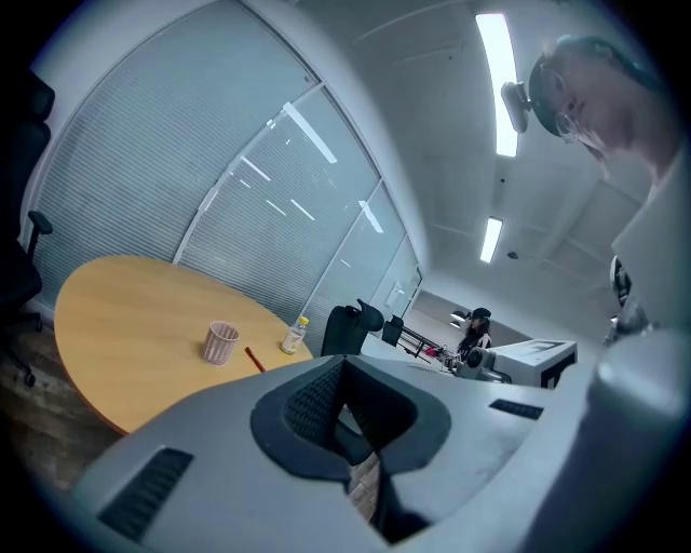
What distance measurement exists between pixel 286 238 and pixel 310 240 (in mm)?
216

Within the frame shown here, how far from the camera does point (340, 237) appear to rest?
1.551 metres

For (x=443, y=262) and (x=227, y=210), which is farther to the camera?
(x=443, y=262)

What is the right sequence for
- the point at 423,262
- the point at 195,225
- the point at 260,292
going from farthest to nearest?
the point at 423,262, the point at 260,292, the point at 195,225

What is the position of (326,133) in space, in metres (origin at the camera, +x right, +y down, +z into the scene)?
(-0.140, -1.142, 1.036)

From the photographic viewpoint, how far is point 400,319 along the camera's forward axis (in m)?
2.770

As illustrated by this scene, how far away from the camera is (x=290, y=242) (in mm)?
1215

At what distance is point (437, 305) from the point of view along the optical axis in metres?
4.297

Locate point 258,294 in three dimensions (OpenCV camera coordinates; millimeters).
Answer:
(-663, 128, 1173)

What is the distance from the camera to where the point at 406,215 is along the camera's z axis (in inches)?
87.95

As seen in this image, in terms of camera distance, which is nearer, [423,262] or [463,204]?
[463,204]

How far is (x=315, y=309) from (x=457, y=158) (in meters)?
2.815

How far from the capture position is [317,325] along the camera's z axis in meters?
1.773

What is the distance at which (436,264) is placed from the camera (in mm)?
4005

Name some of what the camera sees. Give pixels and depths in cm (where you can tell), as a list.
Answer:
- person (474, 329)
- cup (220, 344): 34.4 cm

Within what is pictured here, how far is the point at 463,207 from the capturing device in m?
2.480

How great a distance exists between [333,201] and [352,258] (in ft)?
2.158

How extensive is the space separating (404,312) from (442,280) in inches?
51.40
